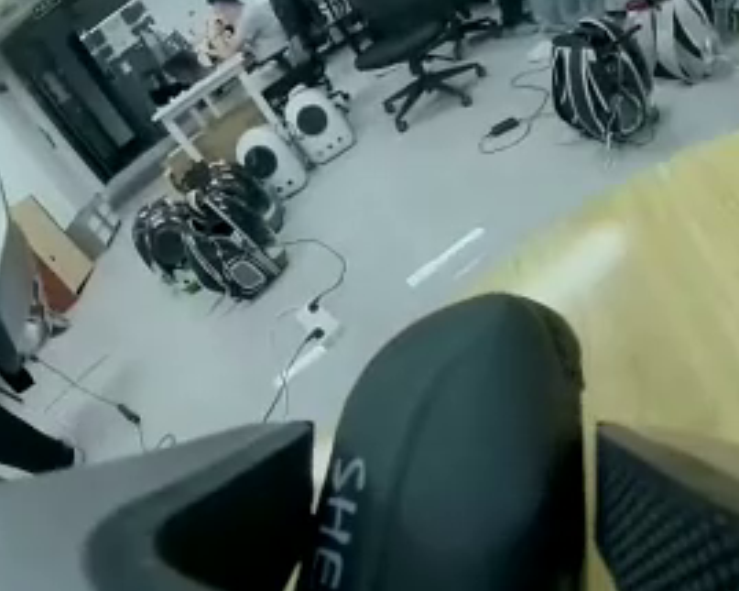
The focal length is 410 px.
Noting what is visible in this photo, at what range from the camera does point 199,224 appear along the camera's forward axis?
167.6 cm

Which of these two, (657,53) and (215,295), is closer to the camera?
(657,53)

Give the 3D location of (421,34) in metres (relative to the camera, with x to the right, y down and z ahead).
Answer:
(0.222, -1.275, 1.770)

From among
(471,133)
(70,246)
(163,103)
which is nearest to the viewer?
(471,133)

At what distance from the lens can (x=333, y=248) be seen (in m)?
1.671

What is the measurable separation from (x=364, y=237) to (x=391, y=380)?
5.052 feet

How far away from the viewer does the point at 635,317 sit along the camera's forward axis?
139mm

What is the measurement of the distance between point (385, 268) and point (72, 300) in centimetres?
297.3

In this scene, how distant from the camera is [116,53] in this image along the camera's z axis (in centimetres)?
415.7

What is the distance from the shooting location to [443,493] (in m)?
0.077

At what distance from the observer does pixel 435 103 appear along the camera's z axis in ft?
6.927

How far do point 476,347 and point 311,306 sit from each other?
138.5 centimetres

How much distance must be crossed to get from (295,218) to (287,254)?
268 millimetres

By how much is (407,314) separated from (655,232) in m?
1.093

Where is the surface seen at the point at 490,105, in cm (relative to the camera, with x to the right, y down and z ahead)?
(56.8, -91.0, 179.4)

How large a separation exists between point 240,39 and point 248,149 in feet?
4.265

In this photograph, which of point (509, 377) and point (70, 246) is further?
point (70, 246)

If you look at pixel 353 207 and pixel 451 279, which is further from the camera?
pixel 353 207

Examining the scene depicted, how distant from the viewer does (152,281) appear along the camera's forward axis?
8.203ft

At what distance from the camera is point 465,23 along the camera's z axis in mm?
2502

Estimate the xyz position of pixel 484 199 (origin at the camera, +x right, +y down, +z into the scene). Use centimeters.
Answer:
(40.2, -33.5, 138.9)

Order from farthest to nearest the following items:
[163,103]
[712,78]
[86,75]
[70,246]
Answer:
[86,75] → [70,246] → [163,103] → [712,78]

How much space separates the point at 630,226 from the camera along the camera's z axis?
0.164 meters
